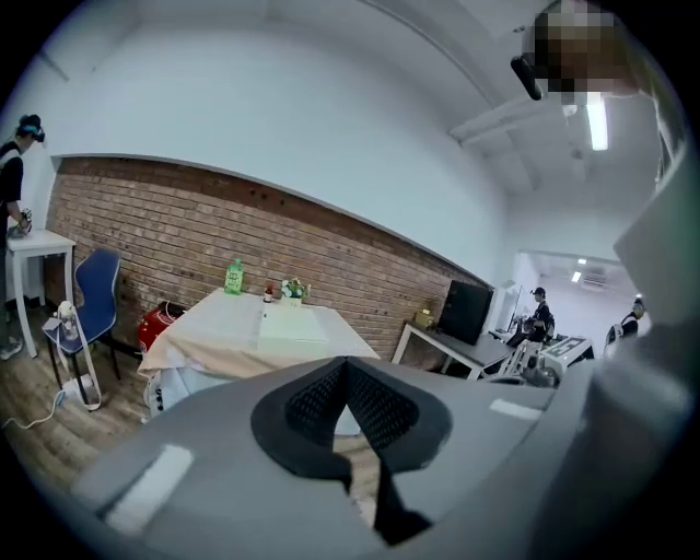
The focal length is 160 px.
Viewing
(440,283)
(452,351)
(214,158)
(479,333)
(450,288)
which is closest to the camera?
(214,158)

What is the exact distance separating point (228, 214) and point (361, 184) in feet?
2.839

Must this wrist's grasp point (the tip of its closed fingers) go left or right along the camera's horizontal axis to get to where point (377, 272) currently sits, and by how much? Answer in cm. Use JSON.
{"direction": "right", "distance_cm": 23.5}

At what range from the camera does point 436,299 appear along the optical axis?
1713 millimetres

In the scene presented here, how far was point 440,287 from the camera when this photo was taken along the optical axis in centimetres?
170.9

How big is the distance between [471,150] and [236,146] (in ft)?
8.320

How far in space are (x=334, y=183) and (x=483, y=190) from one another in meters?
2.134

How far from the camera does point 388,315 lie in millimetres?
1449

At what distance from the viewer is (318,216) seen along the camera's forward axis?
1.065 metres

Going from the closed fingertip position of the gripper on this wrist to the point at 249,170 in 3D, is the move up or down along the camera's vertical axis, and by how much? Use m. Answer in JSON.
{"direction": "up", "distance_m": 0.644}

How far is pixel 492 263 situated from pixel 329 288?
2.474 metres

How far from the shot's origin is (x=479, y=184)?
5.335ft

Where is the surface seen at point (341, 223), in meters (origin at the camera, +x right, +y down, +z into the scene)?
(-0.045, -0.388, 1.139)

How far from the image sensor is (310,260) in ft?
3.578

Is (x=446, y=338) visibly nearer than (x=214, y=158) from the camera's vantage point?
No

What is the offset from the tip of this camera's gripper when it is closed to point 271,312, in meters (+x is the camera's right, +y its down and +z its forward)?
(-0.336, 0.095, 0.556)

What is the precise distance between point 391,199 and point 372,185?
17.6 cm

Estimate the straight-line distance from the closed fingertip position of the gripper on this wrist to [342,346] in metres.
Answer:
0.619

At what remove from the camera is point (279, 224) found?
974 millimetres

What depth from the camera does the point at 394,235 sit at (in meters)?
1.258

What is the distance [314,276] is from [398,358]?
1.179 metres

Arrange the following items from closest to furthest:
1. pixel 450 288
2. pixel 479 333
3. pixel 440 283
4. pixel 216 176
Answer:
1. pixel 216 176
2. pixel 479 333
3. pixel 450 288
4. pixel 440 283

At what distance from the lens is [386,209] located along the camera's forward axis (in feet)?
3.644

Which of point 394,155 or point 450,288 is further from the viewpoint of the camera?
point 450,288

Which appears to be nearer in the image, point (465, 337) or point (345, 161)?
point (345, 161)

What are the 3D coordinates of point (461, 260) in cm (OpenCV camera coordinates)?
(123.3, -18.8, 159.3)

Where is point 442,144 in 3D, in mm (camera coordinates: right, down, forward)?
(960, -1358, 1271)
